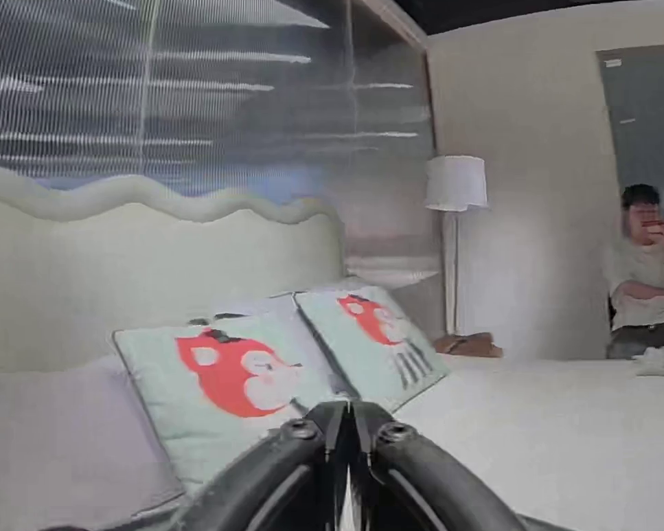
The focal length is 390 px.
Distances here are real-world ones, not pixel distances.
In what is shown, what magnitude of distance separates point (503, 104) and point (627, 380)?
2.409m

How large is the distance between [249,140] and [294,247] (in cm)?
43.0

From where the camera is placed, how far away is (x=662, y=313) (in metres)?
1.267

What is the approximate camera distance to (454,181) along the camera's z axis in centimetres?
212.8

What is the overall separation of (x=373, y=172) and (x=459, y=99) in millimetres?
1354

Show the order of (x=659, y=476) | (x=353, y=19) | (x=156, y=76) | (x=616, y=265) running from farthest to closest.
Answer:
1. (x=353, y=19)
2. (x=616, y=265)
3. (x=156, y=76)
4. (x=659, y=476)

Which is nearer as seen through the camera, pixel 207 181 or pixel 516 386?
pixel 516 386

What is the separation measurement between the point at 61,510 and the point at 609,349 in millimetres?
1831

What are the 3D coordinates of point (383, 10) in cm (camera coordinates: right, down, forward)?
(34.1, -179.0, 234.4)

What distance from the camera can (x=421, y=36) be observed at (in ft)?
9.249

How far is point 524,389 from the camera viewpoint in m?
1.007

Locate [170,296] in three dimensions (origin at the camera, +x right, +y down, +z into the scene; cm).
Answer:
(-43.3, 8.6, 99.5)

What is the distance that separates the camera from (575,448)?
641 mm

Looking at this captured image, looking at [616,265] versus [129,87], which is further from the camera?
[616,265]

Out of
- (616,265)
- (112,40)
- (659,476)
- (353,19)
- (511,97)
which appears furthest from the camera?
(511,97)

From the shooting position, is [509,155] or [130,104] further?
[509,155]

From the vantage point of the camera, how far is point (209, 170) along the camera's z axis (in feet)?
3.973

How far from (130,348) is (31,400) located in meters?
0.238

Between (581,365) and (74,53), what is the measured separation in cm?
181.3

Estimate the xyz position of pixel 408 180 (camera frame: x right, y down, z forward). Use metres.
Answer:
(0.499, -0.559, 2.490)

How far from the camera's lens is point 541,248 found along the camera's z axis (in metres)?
2.559

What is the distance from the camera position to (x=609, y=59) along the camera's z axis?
83.46 inches

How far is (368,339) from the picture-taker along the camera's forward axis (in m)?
1.060
